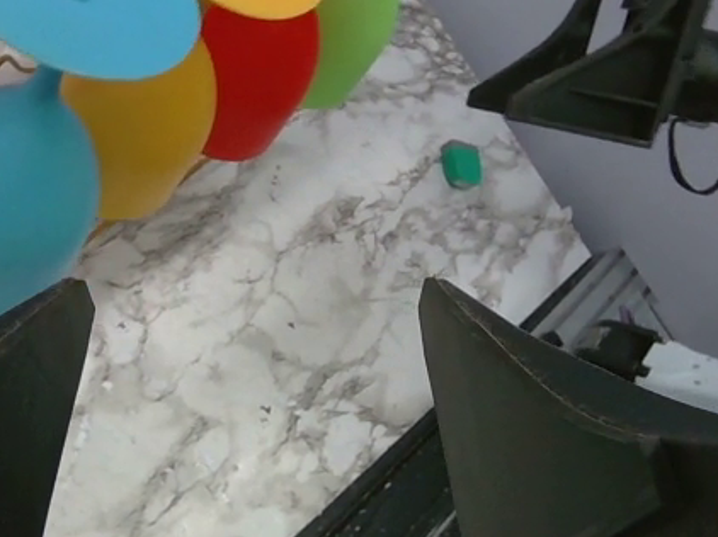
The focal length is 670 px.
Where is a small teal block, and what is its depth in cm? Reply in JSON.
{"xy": [461, 165], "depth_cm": 77.0}
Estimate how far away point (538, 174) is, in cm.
92.7
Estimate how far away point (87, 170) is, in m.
0.267
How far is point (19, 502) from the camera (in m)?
0.109
